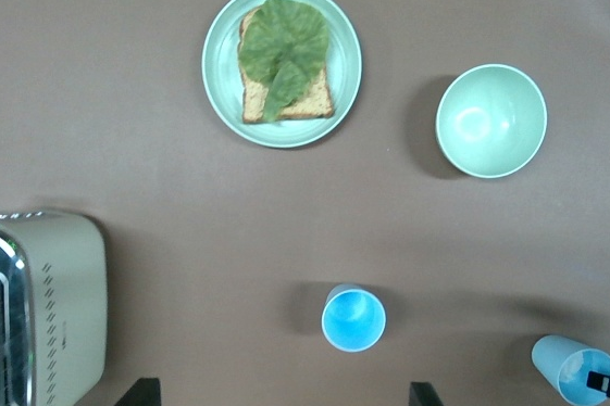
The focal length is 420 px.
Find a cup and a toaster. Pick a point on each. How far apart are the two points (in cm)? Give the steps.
Cup: pixel (565, 360), depth ≈ 51.7 cm
Toaster: pixel (32, 265), depth ≈ 41.0 cm
Offset across the image ≈ 60.2 cm
Depth offset = 51.7 - 41.0 = 10.7 cm
Straight-line distance = √(offset across the image² + depth offset²) = √(60.2² + 10.7²) = 61.1 cm
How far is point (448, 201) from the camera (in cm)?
57.4
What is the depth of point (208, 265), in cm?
58.1
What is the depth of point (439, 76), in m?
0.55
